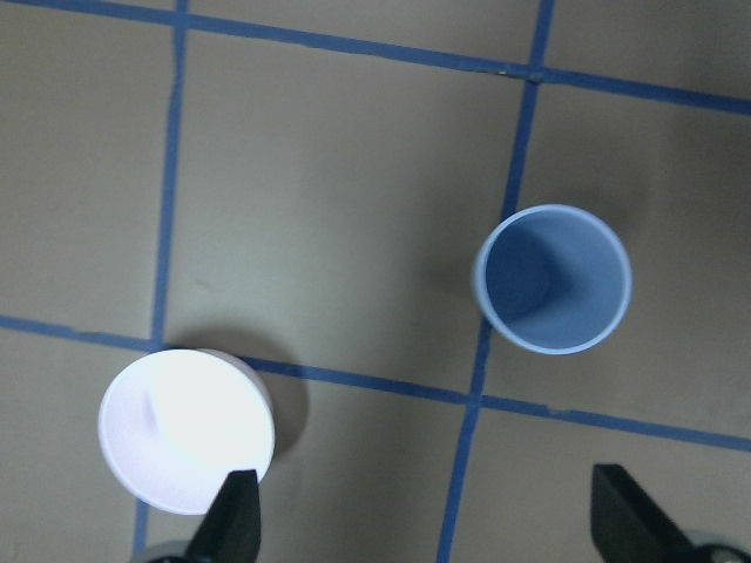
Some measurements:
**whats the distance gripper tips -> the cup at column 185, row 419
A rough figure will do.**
About 13 inches

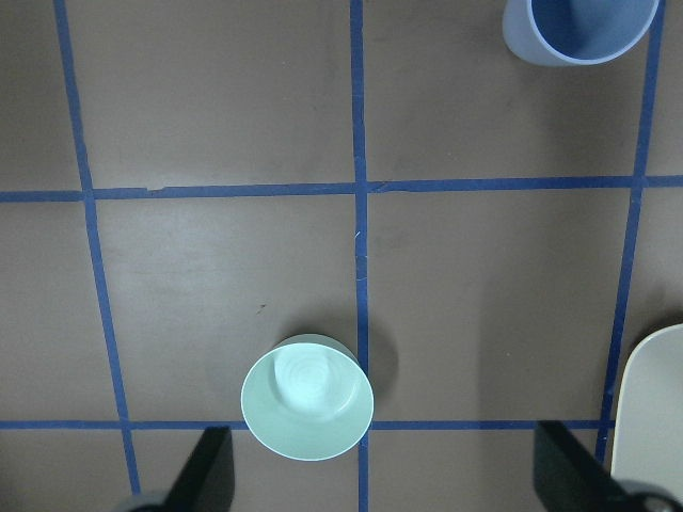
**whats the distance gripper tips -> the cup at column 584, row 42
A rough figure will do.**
About 14 inches

